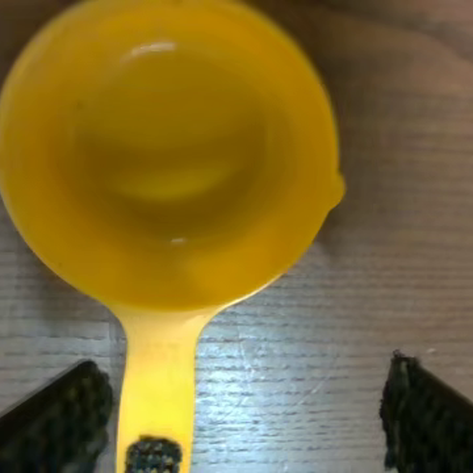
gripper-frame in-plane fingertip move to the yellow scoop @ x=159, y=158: left by 2.1 cm and up by 4.4 cm
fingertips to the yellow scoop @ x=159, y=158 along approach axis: 3.1 cm
